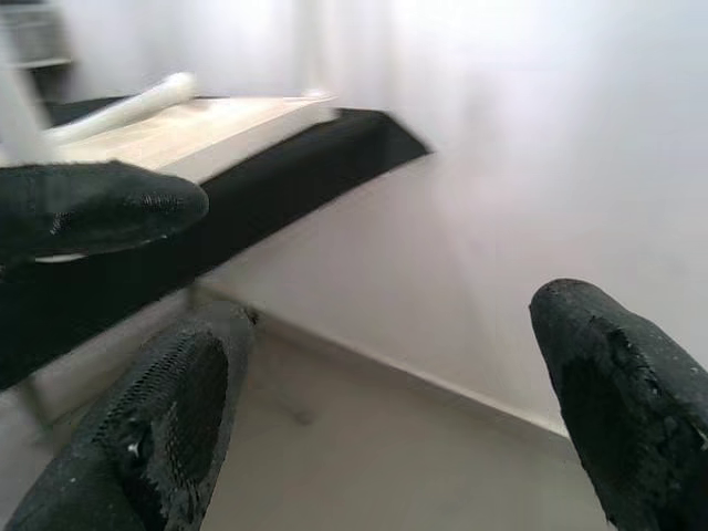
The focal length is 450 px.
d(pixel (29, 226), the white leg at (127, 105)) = 26 in
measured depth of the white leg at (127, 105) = 27 in
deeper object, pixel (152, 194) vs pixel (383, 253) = pixel (383, 253)
